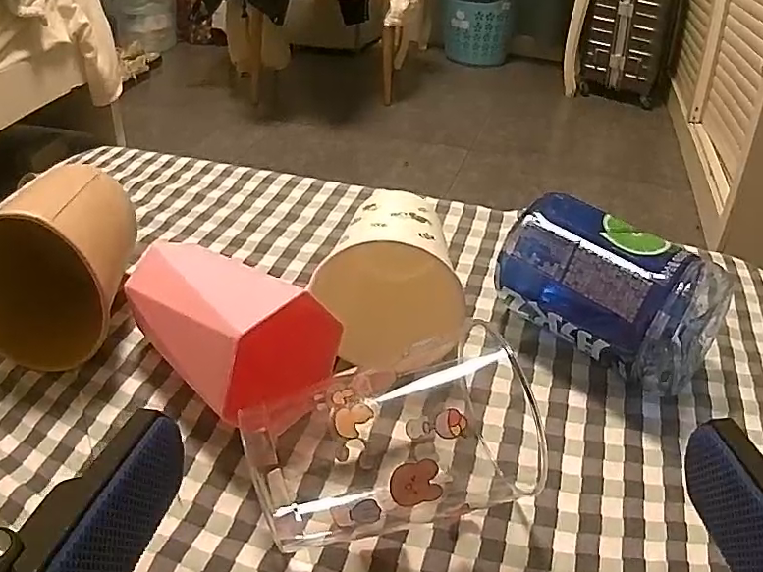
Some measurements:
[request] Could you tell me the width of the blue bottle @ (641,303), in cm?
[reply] I'd say 6.4 cm.
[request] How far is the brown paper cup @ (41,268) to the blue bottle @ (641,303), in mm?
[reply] 323 mm
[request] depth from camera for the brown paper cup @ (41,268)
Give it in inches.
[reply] It's about 11.7 in away.
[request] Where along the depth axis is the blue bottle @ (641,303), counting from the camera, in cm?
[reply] That's 26.1 cm.
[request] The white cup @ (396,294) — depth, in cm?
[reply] 26.7 cm or so.
